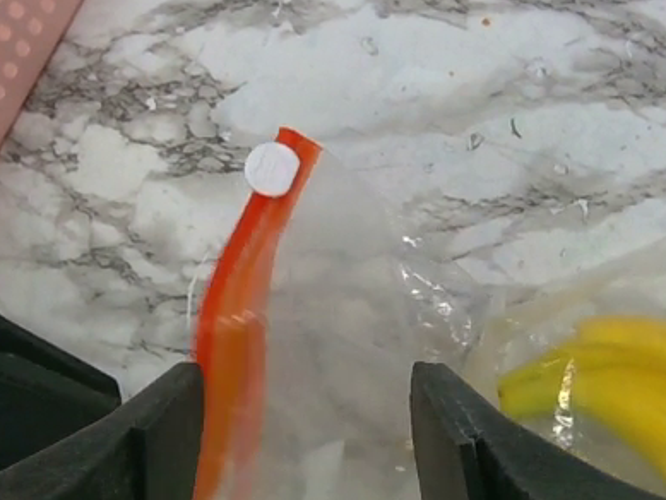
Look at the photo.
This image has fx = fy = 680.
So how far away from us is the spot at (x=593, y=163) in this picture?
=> roughly 299 mm
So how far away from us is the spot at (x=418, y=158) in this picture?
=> roughly 326 mm
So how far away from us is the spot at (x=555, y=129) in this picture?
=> roughly 309 mm
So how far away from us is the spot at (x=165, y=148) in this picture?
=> roughly 374 mm
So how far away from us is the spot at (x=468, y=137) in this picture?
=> roughly 321 mm
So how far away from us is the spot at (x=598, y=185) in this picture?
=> roughly 295 mm
